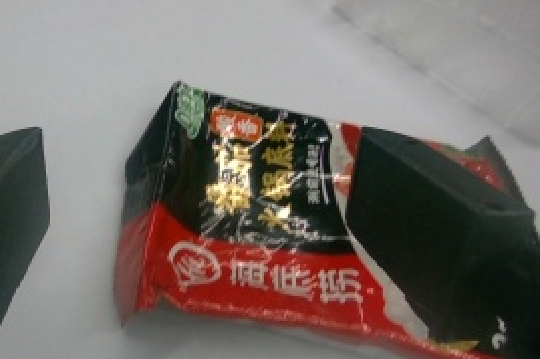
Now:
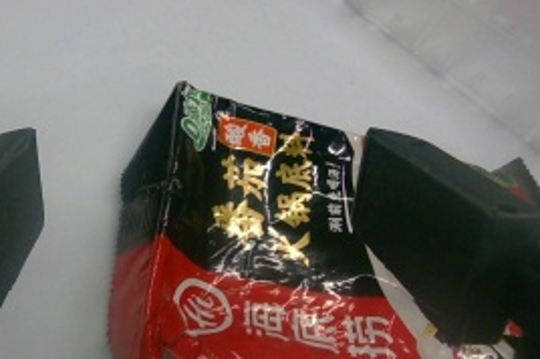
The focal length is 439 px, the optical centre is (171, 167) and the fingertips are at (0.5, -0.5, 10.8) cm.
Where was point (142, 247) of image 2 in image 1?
[141, 215]
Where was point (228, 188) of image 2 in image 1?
[219, 169]
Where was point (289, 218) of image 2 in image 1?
[273, 194]
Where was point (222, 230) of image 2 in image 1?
[213, 204]
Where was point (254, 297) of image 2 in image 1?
[240, 257]
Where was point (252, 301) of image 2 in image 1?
[238, 260]
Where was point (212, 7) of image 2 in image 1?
[208, 18]
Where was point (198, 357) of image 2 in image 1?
[188, 301]
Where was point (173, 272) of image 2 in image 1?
[167, 235]
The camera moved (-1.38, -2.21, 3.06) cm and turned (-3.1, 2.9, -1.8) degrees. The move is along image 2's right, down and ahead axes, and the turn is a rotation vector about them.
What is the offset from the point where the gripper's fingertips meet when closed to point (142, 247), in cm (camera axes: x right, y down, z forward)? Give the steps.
Same point in image 1: (141, 215)
Lens distortion: small
With the camera's turn undone = (141, 215) rotated by (3.1, -2.9, 1.8) degrees = (118, 190)
Parallax in y = 190 - 247 = -57 px
Pixels from centre = 190 - 167 = 23 px
Depth = (focal length * move down - pixels from centre * move ahead) / parallax = (439 * (-2.21) - 23 * 3.06) / (-57) = (-970.19 - 70.38) / (-57) = -1040.57 / (-57) = 18.3 cm
Right of the camera = (x - centre x) * depth / focal length = (142 - 171) * 18.3 / 439 = -1.2 cm
Down from the camera = (y - centre y) * depth / focal length = (247 - 167) * 18.3 / 439 = 3.3 cm
From the fingertips = (right, down, depth) - fingertips = (-1.2, 3.3, 18.3) - (0.5, -0.5, 10.8) = (-1.7, 3.8, 7.5) cm
Between the fingers? no
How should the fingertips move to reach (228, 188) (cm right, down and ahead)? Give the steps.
Same point in image 1: (219, 169)
Lens distortion: small
With the camera's turn undone = (219, 169) rotated by (3.1, -2.9, 1.8) degrees = (197, 146)
Parallax in y = 146 - 188 = -42 px
Pixels from centre = 146 - 167 = -21 px
Depth = (focal length * move down - pixels from centre * move ahead) / parallax = (439 * (-2.21) - (-21) * 3.06) / (-42) = (-970.19 - (-64.26)) / (-42) = -905.93 / (-42) = 21.6 cm
Right of the camera = (x - centre x) * depth / focal length = (228 - 171) * 21.6 / 439 = 2.8 cm
Down from the camera = (y - centre y) * depth / focal length = (188 - 167) * 21.6 / 439 = 1.0 cm
From the fingertips = (right, down, depth) - fingertips = (2.8, 1.0, 21.6) - (0.5, -0.5, 10.8) = (2.3, 1.5, 10.8) cm
Between the fingers? no
